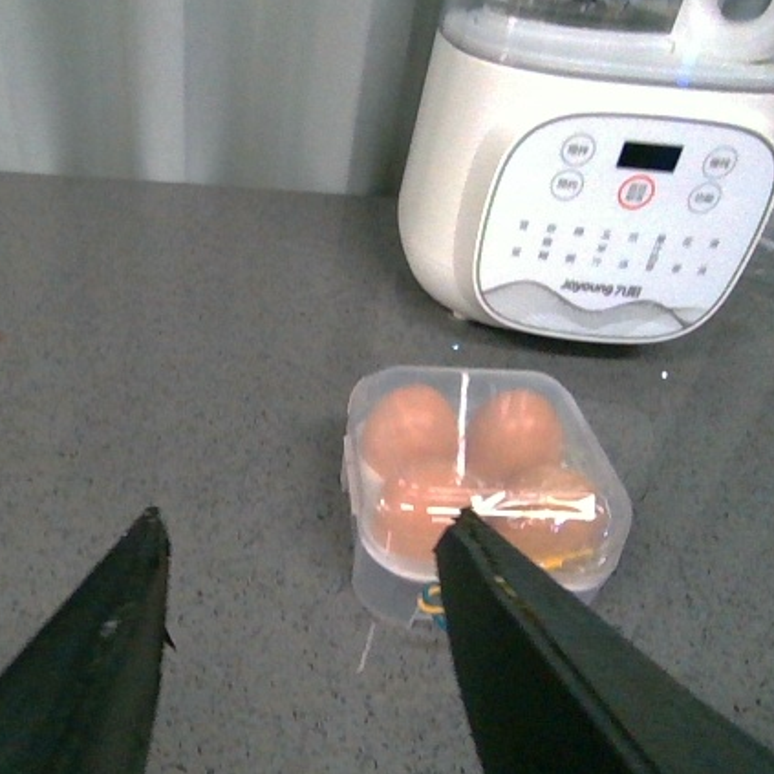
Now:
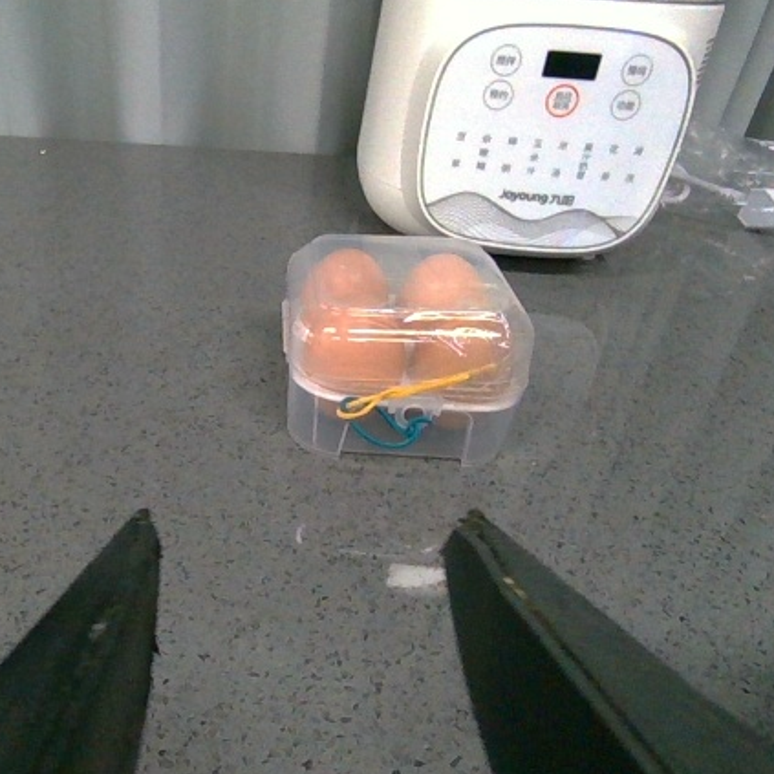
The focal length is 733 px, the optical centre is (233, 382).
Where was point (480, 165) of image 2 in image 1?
[542, 255]
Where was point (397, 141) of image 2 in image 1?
[451, 222]
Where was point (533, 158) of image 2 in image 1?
[600, 249]
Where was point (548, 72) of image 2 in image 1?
[622, 163]
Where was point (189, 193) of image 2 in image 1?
[219, 251]
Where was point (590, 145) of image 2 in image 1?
[662, 237]
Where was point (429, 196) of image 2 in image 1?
[484, 284]
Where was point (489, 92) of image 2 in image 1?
[557, 181]
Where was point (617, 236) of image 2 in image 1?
[684, 327]
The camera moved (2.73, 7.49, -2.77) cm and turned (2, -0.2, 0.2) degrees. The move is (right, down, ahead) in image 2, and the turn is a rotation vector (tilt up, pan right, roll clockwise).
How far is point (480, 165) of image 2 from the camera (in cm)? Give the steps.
Match in image 1: (542, 255)
Lens distortion: small
Corrected for the turn = (542, 255) rotated by (-2, 0.2, -0.2) degrees = (543, 280)
Disparity in y = 280 − 165 = 115 px
Pixels from centre = 280 − 382 = -102 px
Depth = (focal length × move down − pixels from centre × move ahead) ÷ disparity = (733 × 7.49 − (-102) × (-2.77)) ÷ 115 = (5490.17 − 282.54) ÷ 115 = 5207.63 ÷ 115 = 45.3 cm
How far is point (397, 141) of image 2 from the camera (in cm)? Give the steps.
Match in image 1: (451, 222)
Lens distortion: small
Corrected for the turn = (451, 222) rotated by (-2, 0.2, -0.2) degrees = (452, 248)
Disparity in y = 248 − 141 = 107 px
Pixels from centre = 248 − 382 = -134 px
Depth = (focal length × move down − pixels from centre × move ahead) ÷ disparity = (733 × 7.49 − (-134) × (-2.77)) ÷ 107 = (5490.17 − 371.18) ÷ 107 = 5118.99 ÷ 107 = 47.8 cm
